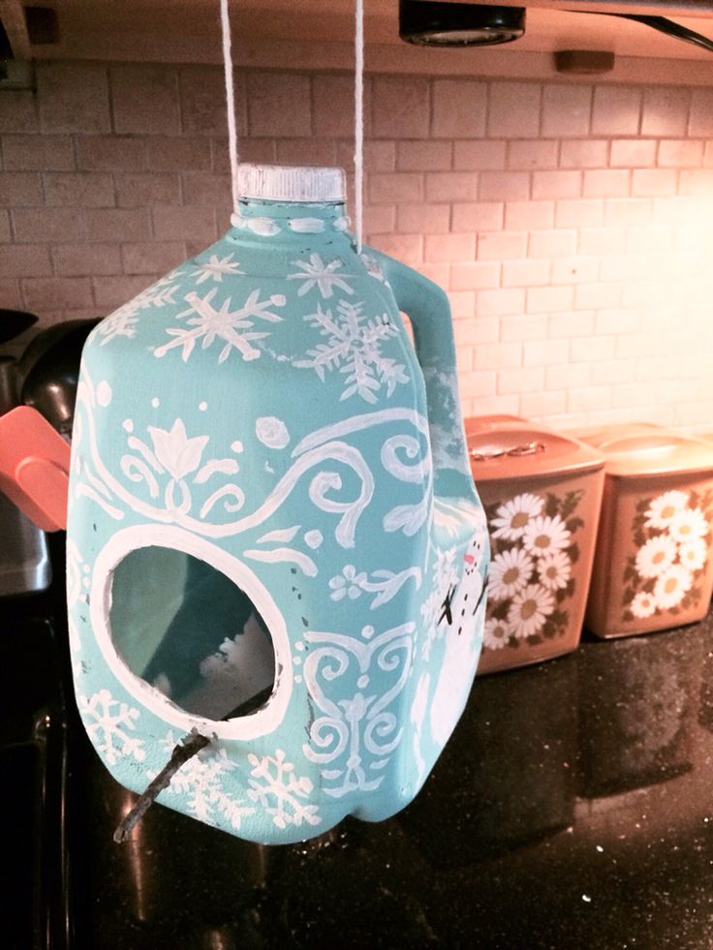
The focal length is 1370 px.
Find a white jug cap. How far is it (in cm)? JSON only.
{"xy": [291, 183], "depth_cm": 50.4}
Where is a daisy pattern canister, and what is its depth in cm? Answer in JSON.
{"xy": [534, 537], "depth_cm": 95.4}
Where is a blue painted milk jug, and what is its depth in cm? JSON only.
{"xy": [276, 523], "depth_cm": 47.3}
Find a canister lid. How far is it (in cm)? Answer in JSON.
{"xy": [523, 449], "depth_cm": 96.9}
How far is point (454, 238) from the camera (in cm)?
104.9
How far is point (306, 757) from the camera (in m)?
0.507
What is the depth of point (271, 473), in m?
0.470
